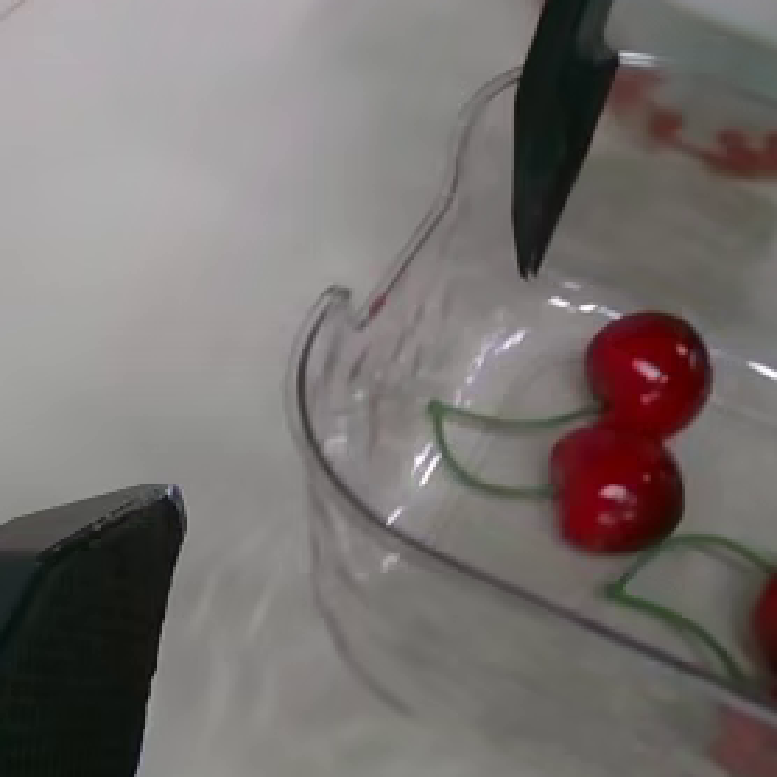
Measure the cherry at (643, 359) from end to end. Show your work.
Real span: about 2.9 cm
Edge pixels: (624, 320), (677, 428)
Span in pixels = sqrt((677 - 624)^2 + (428 - 320)^2) = 120 px
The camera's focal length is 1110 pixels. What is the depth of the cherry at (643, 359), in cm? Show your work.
Depth = focal length * real span / span in pixels = 1110 * 2.9 / 120 = 26.8 cm
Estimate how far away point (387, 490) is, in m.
0.26
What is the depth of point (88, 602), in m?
0.08
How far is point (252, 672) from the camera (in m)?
0.23
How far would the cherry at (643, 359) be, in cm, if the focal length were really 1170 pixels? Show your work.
Depth = focal length * real span / span in pixels = 1170 * 2.9 / 120 = 28.3 cm
